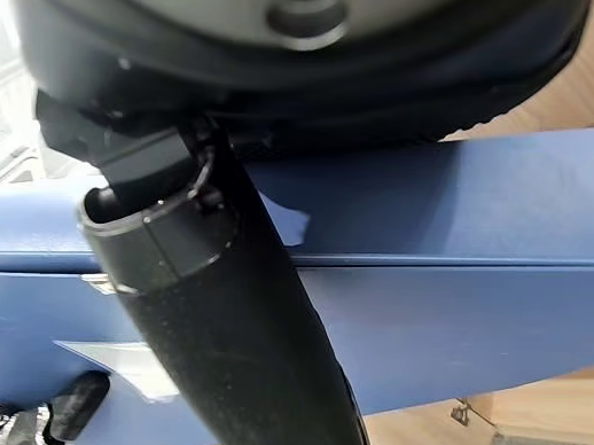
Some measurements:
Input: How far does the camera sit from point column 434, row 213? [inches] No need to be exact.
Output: 4in, roughly.
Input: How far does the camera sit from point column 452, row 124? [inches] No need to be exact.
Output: 3in, roughly.
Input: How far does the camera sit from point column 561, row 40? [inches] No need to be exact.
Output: 2in, roughly.
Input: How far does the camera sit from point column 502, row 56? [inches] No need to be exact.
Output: 2in, roughly.
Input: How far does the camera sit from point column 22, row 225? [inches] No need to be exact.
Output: 4in, roughly.
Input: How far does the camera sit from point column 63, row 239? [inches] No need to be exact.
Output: 4in, roughly.
